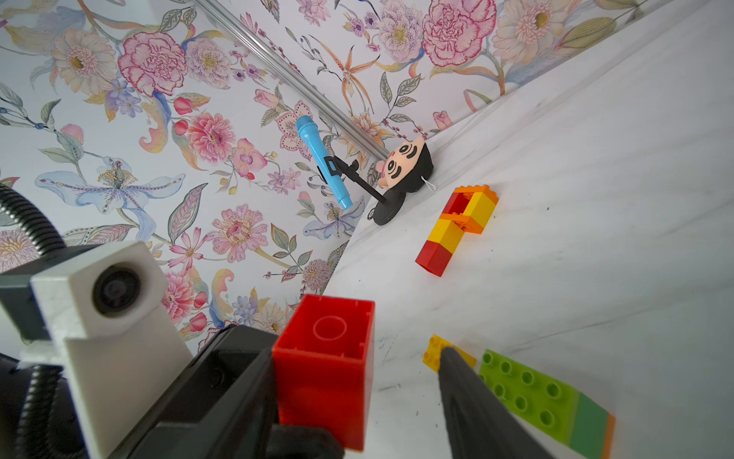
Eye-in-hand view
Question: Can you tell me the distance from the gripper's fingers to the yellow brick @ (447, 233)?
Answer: That's about 32.4 centimeters.

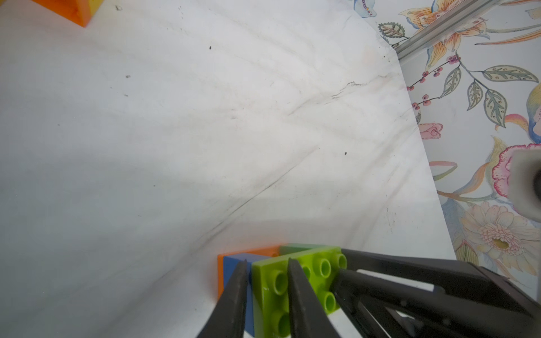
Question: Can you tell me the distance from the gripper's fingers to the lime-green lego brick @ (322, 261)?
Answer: That's about 3.3 centimeters.

